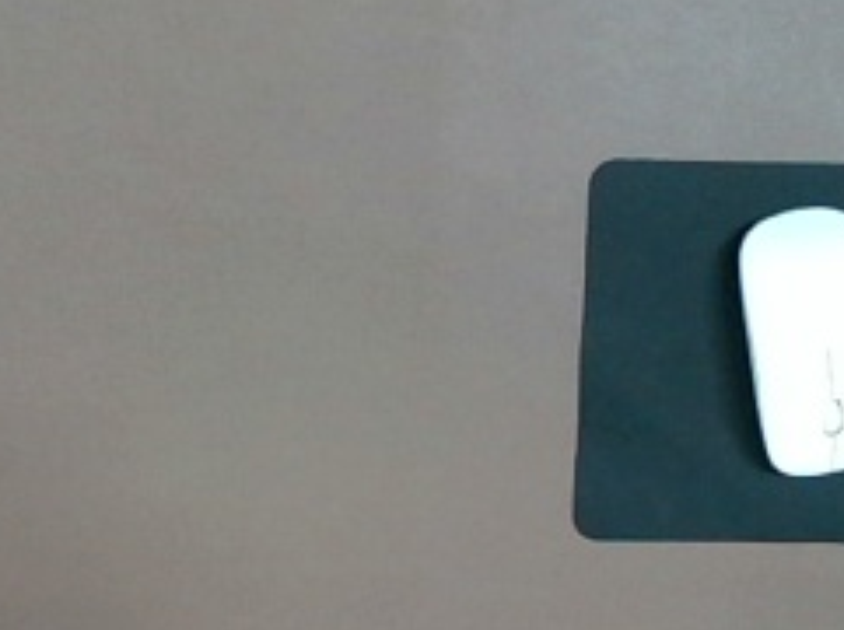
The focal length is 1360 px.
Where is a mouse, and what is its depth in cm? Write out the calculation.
Location: (814, 278)
Endpoints: (802, 207), (838, 471)
Span in the image = sqrt((838 - 802)**2 + (471 - 207)**2) = 266 px
Physical span ~ 11.0 cm
Depth = focal length * physical span / span in the image = 1360 * 11.0 / 266 = 56.2 cm
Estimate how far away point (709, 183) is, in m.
0.56
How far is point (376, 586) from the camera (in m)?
0.58
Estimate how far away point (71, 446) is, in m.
0.57
